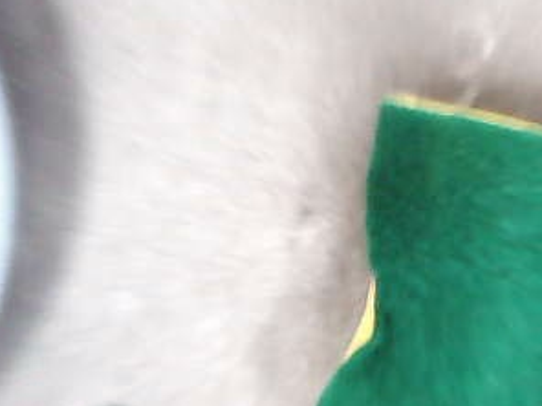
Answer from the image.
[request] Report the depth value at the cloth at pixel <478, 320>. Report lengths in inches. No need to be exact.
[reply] about 7 inches
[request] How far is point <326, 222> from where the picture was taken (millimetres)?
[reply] about 220 millimetres
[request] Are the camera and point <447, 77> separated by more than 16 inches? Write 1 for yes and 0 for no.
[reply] 0
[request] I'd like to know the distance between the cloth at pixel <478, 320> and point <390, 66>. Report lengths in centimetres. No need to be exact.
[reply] about 7 centimetres
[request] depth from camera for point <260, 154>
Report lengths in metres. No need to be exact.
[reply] about 0.22 metres
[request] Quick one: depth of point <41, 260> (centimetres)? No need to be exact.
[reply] about 23 centimetres
